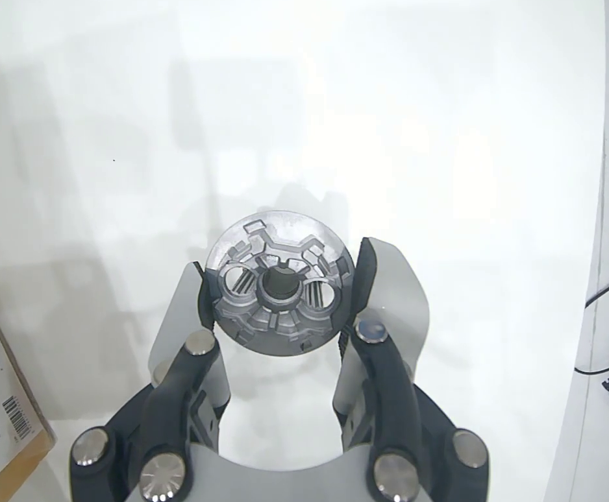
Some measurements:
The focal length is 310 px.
Input: In this picture, how far from the camera is the table at (278, 69) in cm?
Output: Approximately 15.3 cm.
Input: In this picture, how far from the camera is the surface at (252, 118) in cm?
Output: Approximately 16.1 cm.
Input: In this picture, how far from the camera is the surface at (256, 331) in cm?
Output: Approximately 11.8 cm.
